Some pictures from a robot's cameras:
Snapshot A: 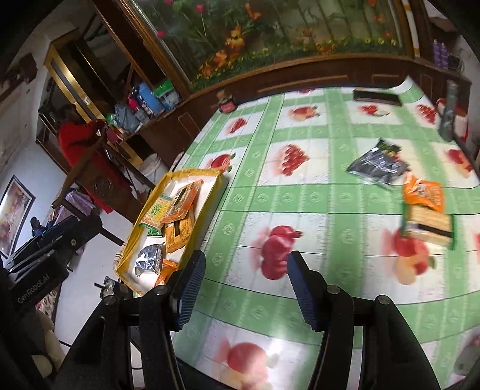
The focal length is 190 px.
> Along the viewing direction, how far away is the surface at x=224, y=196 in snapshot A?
384 mm
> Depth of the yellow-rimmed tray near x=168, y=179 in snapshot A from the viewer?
459 mm
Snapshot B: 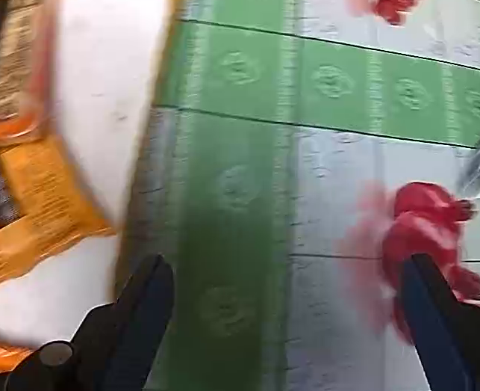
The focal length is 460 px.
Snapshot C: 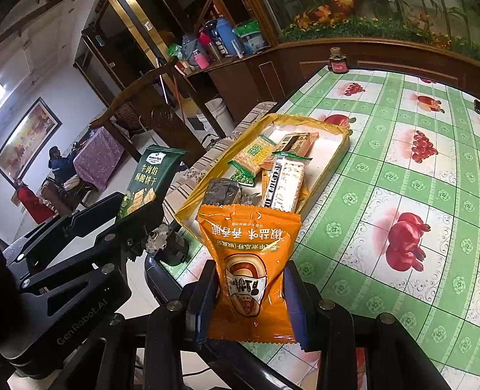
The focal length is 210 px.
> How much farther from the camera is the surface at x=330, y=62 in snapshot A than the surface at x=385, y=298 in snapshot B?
627 mm
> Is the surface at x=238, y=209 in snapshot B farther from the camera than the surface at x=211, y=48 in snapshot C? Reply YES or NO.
NO
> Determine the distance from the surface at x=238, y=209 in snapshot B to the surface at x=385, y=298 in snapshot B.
83 mm
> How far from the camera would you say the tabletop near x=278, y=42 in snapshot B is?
249 mm
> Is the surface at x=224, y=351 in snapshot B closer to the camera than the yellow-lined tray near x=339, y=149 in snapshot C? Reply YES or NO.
YES
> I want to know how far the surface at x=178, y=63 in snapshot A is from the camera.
1084 mm
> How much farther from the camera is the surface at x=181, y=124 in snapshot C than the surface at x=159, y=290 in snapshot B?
728 mm
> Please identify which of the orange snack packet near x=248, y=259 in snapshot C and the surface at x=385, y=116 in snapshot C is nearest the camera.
the orange snack packet near x=248, y=259 in snapshot C
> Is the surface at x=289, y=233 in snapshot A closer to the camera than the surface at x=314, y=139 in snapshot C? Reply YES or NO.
YES
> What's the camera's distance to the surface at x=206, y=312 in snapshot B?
198 mm
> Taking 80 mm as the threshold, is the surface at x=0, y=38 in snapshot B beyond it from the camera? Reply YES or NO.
YES
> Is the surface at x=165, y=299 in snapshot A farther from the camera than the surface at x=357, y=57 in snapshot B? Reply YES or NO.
NO
